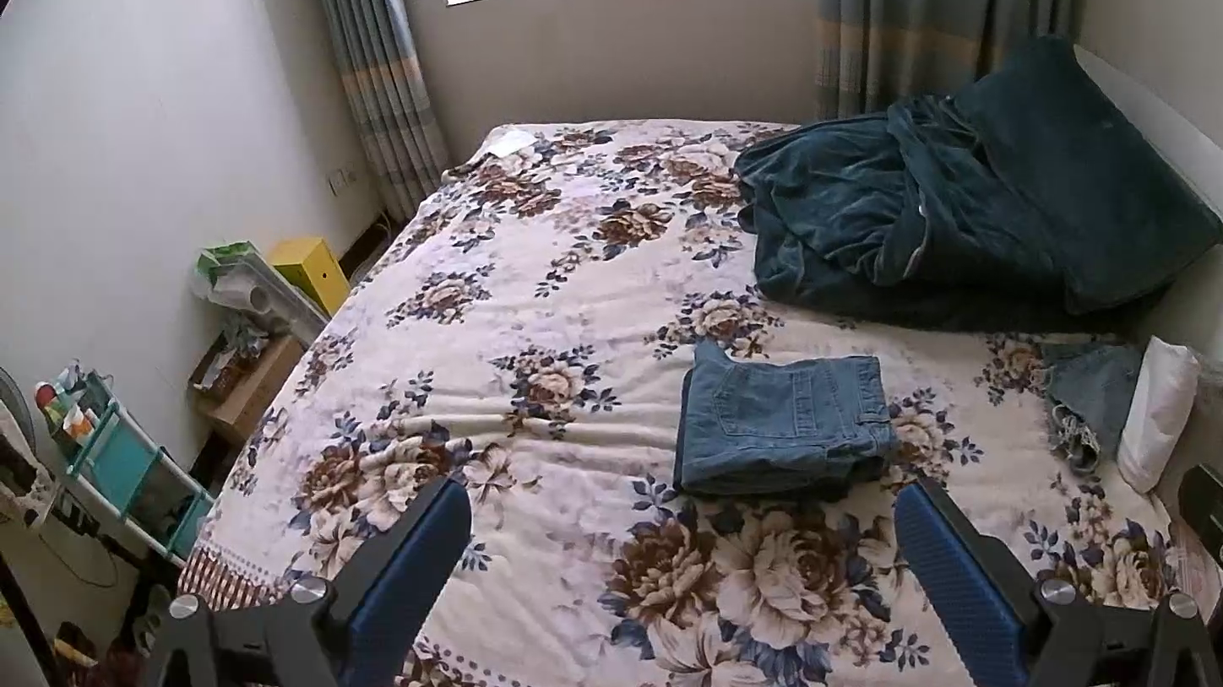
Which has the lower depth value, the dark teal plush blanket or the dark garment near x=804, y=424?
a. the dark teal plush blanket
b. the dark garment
b.
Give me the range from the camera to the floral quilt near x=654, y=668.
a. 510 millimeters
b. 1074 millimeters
a.
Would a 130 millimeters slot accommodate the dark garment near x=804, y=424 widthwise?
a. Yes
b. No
b.
